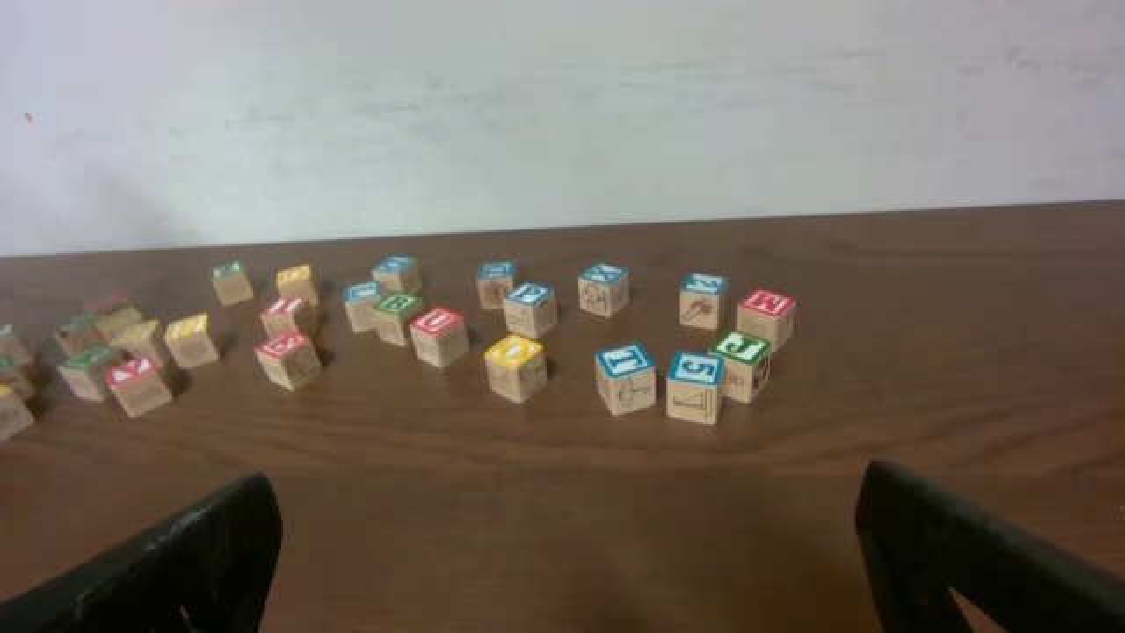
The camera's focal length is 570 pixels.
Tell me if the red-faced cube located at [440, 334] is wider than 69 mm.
no

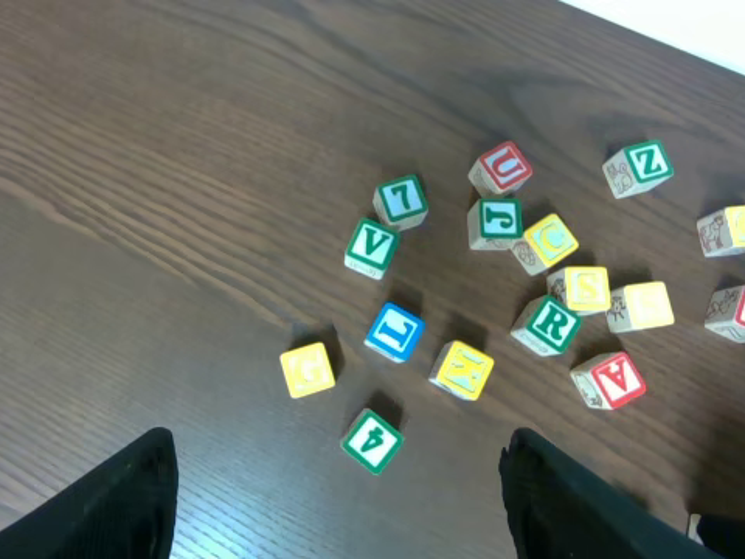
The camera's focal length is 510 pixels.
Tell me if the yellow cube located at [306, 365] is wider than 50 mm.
no

